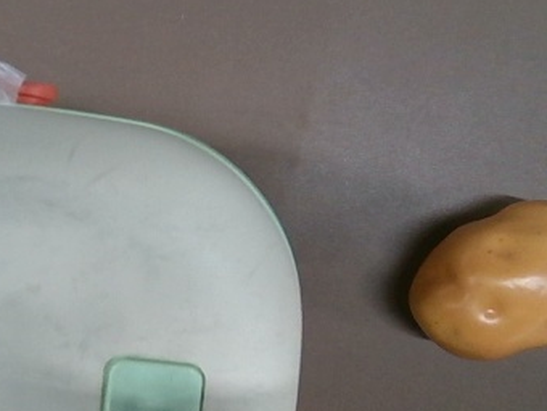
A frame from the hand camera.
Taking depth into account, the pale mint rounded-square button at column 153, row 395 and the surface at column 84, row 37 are 23.3 centimeters apart.
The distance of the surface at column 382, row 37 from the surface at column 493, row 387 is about 19.8 centimeters.
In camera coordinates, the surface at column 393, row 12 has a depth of 33.4 centimeters.
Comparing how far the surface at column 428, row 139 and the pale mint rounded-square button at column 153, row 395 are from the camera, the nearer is the pale mint rounded-square button at column 153, row 395.
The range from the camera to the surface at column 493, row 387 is 35.1 centimeters.
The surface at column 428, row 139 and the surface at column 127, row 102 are 16.1 centimeters apart.
